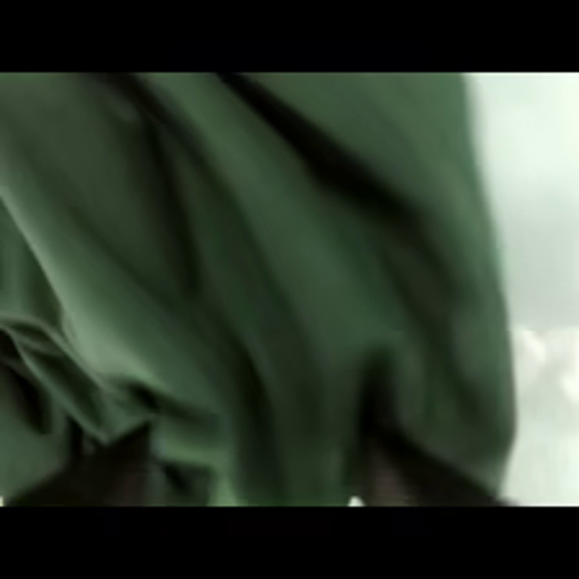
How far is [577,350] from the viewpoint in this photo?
13.7 centimetres

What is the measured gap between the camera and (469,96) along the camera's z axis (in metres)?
0.123

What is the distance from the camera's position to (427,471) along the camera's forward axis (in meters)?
0.149

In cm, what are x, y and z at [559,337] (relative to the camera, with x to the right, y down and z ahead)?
(7.1, 0.4, 13.7)

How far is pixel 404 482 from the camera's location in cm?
15.4

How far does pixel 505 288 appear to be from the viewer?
0.138 meters

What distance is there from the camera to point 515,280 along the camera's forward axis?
0.137 meters

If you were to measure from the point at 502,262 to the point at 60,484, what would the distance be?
11.6 centimetres

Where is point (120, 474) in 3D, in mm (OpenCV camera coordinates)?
(-34, 40, 156)

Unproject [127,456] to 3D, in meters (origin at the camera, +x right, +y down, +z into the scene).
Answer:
(-0.034, 0.037, 0.164)

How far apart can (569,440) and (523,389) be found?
0.057 feet

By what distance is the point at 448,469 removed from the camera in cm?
15.8

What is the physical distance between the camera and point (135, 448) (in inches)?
6.70

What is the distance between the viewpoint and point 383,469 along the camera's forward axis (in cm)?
16.5
